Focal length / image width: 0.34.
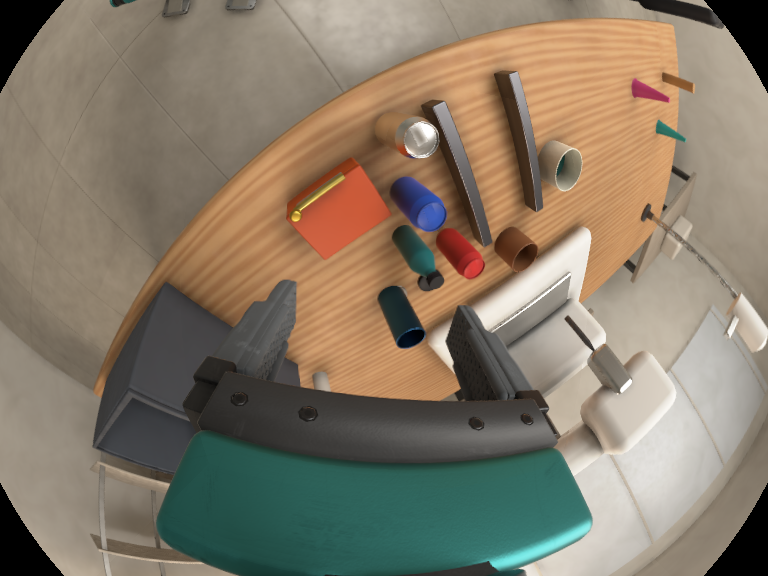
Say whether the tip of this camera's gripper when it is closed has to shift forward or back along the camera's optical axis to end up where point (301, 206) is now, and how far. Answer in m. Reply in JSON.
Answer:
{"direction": "forward", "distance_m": 0.146}

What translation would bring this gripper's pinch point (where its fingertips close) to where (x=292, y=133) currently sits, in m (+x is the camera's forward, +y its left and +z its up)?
(0.142, 0.120, 0.226)

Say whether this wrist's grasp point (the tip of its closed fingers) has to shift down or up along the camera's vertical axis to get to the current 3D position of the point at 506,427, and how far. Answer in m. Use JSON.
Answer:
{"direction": "down", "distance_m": 0.023}

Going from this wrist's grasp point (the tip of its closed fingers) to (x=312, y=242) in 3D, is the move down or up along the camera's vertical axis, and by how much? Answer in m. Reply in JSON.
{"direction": "up", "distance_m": 0.079}

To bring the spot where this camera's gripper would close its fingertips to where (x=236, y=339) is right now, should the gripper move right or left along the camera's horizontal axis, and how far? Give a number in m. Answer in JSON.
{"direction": "left", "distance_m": 0.050}

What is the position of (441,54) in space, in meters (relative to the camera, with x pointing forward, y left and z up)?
(0.264, -0.084, 0.342)

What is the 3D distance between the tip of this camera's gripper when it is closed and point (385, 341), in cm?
52.6

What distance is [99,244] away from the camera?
750 millimetres

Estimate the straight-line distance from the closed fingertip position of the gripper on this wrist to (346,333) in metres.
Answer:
0.459

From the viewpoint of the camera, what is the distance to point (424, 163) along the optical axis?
0.382 m

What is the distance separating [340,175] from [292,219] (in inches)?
3.10

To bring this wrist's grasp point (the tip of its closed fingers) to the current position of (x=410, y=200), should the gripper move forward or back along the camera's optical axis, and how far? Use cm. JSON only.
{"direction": "forward", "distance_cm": 17.6}

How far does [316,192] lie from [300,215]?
0.113 ft

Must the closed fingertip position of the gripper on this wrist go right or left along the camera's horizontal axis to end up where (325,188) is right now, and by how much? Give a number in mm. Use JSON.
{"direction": "left", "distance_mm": 66}

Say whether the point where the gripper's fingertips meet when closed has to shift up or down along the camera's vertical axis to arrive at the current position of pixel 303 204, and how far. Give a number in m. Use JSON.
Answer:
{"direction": "up", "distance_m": 0.118}

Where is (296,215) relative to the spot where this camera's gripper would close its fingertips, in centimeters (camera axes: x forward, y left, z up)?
(13.8, 10.0, 10.2)

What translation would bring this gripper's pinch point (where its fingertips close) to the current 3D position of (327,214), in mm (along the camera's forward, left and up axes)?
(178, 70, 113)

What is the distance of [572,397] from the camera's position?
71.24 inches

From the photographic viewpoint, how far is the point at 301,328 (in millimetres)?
539
